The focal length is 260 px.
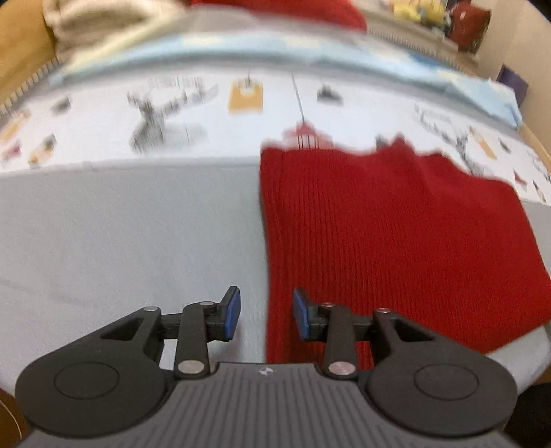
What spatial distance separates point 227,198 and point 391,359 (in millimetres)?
262

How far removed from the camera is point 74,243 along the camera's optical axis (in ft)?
0.804

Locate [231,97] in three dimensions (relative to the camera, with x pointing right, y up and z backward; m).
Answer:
(-0.067, 0.242, -0.428)

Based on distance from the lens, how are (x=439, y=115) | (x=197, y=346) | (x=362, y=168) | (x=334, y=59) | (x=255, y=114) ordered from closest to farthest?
(x=197, y=346)
(x=362, y=168)
(x=255, y=114)
(x=439, y=115)
(x=334, y=59)

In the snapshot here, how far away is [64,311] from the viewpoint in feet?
0.660

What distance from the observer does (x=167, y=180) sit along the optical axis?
1.004 ft

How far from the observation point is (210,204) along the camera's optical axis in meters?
0.291

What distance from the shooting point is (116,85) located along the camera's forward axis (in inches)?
17.90

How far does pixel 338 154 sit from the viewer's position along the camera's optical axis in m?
0.281

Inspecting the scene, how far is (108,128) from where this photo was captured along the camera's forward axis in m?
0.363

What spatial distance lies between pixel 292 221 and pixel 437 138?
441mm

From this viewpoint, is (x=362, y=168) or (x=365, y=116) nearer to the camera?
(x=362, y=168)

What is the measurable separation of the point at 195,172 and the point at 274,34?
619mm

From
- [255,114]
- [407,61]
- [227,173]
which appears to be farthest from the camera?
[407,61]

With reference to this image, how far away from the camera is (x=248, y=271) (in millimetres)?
251

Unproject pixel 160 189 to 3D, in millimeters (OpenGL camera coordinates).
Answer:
(-133, 50, -298)

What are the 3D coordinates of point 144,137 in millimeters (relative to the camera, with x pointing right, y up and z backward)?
(-193, 143, -351)

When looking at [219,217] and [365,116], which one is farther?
[365,116]

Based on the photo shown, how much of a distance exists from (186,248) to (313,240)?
5.11 inches

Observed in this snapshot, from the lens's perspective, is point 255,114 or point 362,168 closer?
point 362,168

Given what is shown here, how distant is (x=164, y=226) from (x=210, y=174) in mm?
91

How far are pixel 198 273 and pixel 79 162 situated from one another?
0.921 feet

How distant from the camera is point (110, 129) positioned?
362 millimetres
